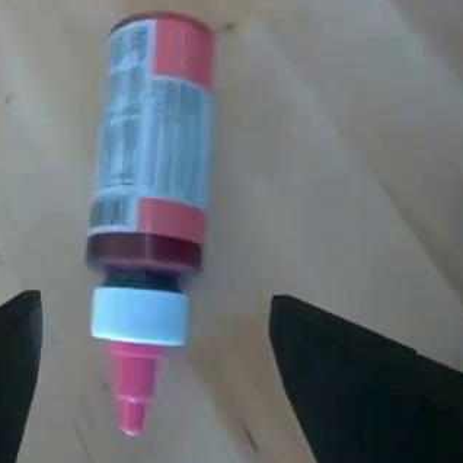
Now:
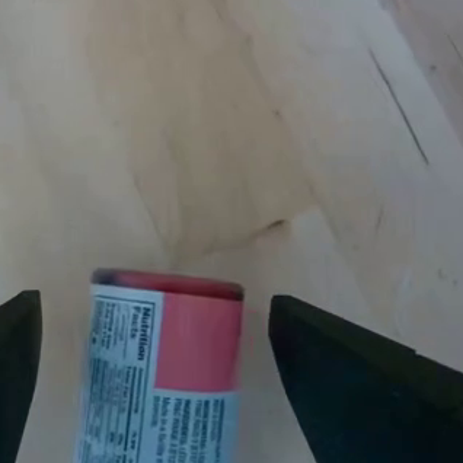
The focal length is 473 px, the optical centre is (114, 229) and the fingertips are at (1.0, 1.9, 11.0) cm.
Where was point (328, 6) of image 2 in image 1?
out of view
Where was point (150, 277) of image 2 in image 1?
[143, 15]
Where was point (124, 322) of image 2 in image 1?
[127, 43]
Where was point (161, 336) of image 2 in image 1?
[152, 45]
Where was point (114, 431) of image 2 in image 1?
[122, 107]
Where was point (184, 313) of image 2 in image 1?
[168, 30]
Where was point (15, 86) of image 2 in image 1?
out of view
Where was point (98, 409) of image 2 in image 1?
[113, 100]
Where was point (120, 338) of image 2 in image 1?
[125, 53]
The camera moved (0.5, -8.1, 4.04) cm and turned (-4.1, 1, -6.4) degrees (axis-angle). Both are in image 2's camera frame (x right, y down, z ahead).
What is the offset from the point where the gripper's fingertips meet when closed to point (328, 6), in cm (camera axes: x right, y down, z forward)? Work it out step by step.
In image 1: out of view, so can't triangulate
Depth by eye ≈ 13.6 cm
Right of the camera = (x − centre x) × depth / focal length = (328 − 114) × 13.6 / 473 = 6.2 cm
Down from the camera = (y − centre y) × depth / focal length = (6 − 229) × 13.6 / 473 = -6.4 cm
Offset = (right, down, depth) − fingertips = (6.2, -6.4, 13.6) − (1.0, 1.9, 11.0) = (5.2, -8.3, 2.6) cm
If I closed now, would that point be between the fingertips? no
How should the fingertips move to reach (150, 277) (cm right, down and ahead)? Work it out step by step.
In image 1: (143, 15)
Lens distortion: small
With the camera's turn undone = (143, 15) rotated by (4.1, -1, 6.4) degrees = (162, -22)
Shift in y = -22 − 277 = -299 px
Pixels from centre = -22 − 229 = -251 px
Depth = (focal length × move down − pixels from centre × move ahead) / shift = (473 × (-8.1) − (-251) × 4.04) / (-299) = (-3831.3 − (-1014.04)) / (-299) = -2817.26 / (-299) = 9.4 cm
Right of the camera = (x − centre x) × depth / focal length = (150 − 114) × 9.4 / 473 = 0.7 cm
Down from the camera = (y − centre y) × depth / focal length = (277 − 229) × 9.4 / 473 = 1.0 cm
Offset = (right, down, depth) − fingertips = (0.7, 1.0, 9.4) − (1.0, 1.9, 11.0) = (-0.3, -0.9, -1.6) cm
If I closed now, would that point be between the fingertips? maybe
